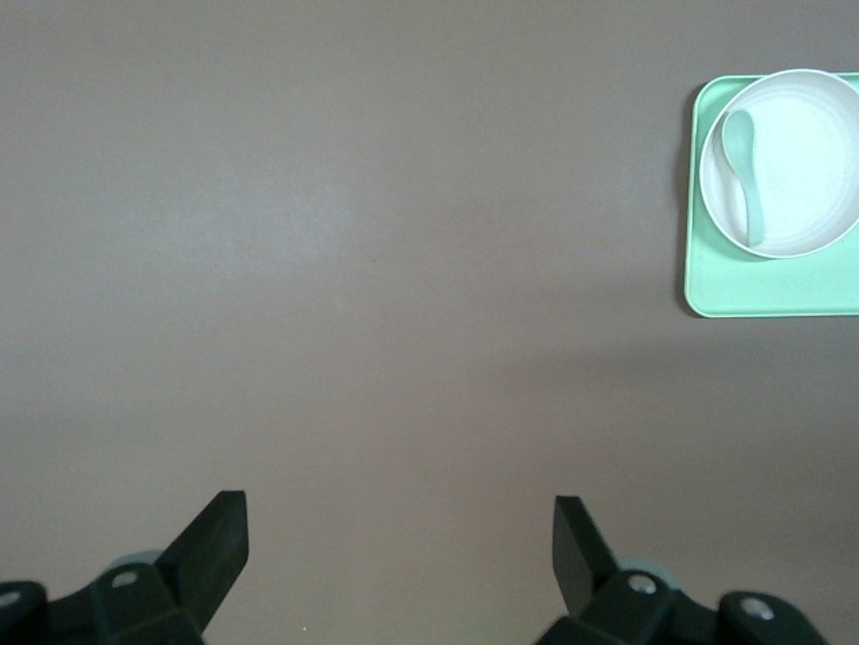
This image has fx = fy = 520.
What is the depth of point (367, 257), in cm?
60.0
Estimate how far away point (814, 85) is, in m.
0.56
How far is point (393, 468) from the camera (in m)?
0.63
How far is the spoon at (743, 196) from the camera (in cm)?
57.7
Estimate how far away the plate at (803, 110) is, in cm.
56.0
